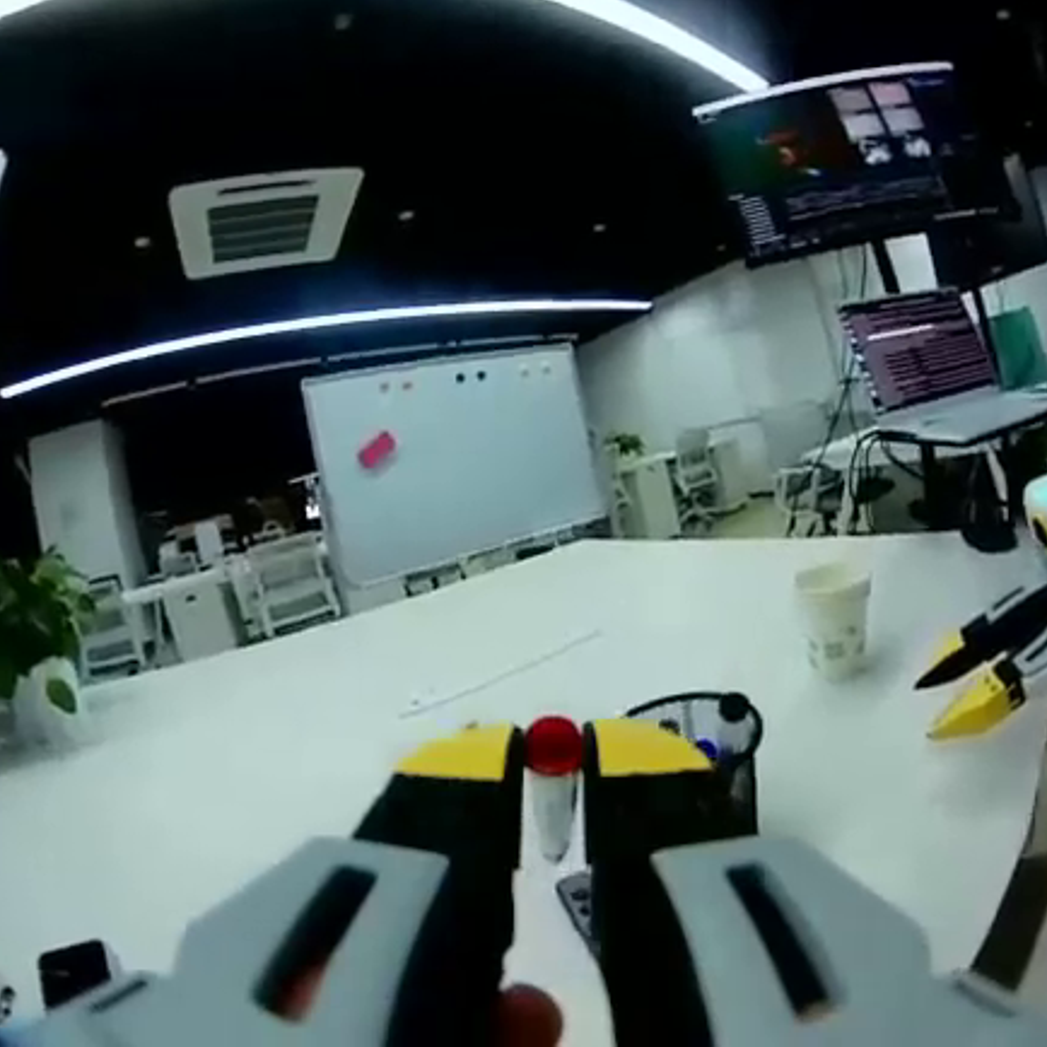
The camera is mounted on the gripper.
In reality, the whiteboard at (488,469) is 58.6 centimeters wide.
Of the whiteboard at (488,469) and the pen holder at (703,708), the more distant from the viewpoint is the whiteboard.
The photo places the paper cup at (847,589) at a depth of 36.0 centimeters.
